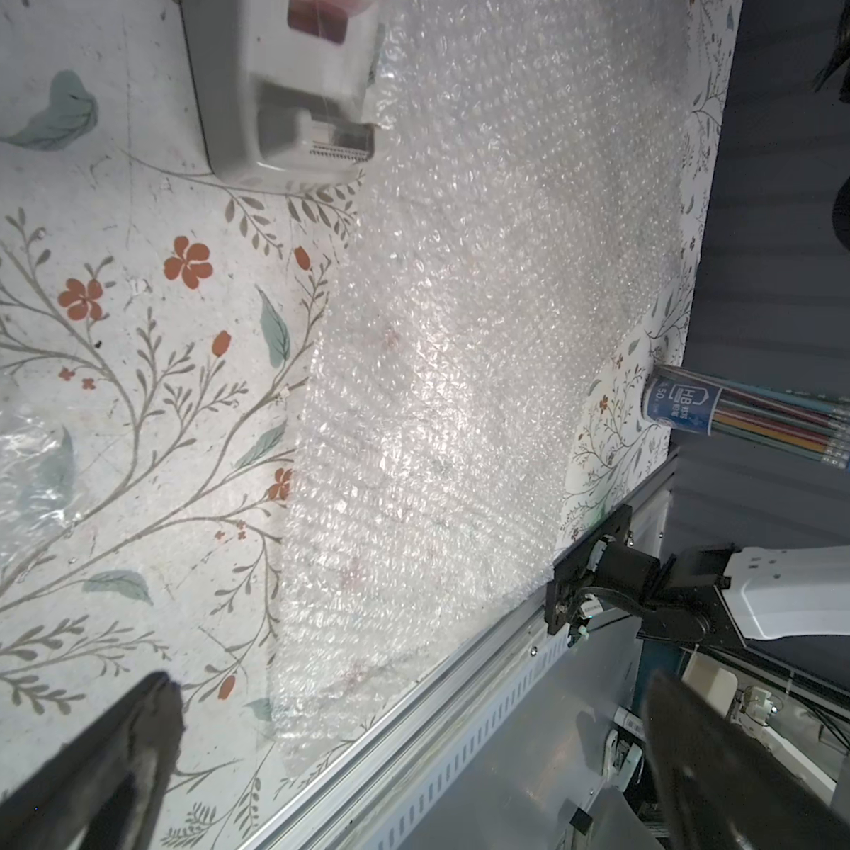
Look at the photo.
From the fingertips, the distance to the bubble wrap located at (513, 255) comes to 27 cm.
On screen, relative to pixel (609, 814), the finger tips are higher.
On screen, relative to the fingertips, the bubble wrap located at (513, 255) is higher.
